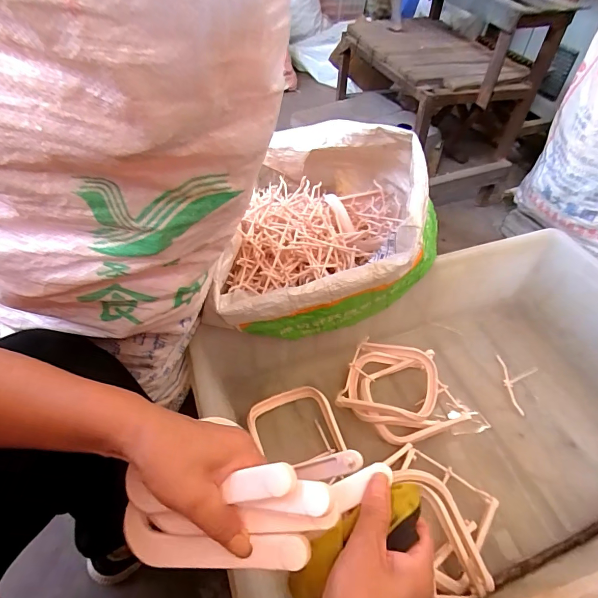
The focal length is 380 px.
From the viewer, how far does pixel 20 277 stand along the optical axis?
30.6 centimetres

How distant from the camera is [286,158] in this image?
3.151ft

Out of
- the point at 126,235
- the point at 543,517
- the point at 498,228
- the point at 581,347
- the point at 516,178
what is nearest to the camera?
the point at 126,235

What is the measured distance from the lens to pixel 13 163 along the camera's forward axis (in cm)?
20.5

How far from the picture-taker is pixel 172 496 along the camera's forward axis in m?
0.27

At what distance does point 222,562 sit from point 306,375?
612 millimetres

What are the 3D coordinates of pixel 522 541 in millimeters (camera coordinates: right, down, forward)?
(407, 443, 691)

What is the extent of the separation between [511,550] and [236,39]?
0.88 m

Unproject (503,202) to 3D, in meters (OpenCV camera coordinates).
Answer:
(0.672, -0.317, 1.244)

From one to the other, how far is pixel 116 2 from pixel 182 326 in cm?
34.5

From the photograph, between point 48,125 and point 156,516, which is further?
point 156,516

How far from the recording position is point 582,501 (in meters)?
0.71

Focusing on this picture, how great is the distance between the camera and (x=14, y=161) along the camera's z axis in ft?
0.67

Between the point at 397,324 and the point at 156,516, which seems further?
the point at 397,324

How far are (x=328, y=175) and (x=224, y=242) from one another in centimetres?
85.6

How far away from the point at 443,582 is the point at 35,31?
0.78 m

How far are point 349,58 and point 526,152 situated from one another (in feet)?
2.71

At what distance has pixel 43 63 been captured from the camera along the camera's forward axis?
0.17 meters

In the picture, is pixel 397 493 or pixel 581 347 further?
pixel 581 347

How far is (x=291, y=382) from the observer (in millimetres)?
895

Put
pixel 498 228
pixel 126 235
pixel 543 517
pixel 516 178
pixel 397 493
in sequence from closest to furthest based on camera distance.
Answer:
pixel 126 235 → pixel 397 493 → pixel 543 517 → pixel 498 228 → pixel 516 178

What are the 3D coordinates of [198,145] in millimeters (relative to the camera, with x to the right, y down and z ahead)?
(-60, -91, 226)

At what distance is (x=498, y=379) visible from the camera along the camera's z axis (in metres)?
0.85
